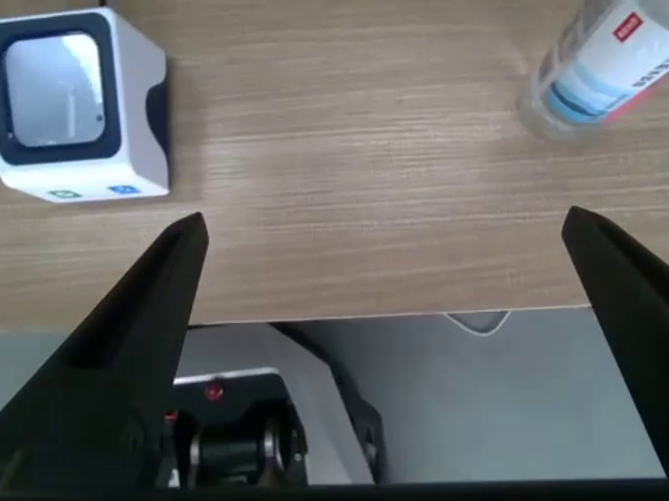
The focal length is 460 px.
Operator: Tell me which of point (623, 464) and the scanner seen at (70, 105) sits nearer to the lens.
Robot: The scanner seen at (70, 105)
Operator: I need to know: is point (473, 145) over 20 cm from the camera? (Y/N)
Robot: Y
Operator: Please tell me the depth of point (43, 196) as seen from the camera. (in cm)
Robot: Approximately 32.2 cm
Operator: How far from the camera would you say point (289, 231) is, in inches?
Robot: Approximately 12.6 in
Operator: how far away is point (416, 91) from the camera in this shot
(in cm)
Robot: Approximately 31.8 cm
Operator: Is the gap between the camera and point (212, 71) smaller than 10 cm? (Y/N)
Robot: N
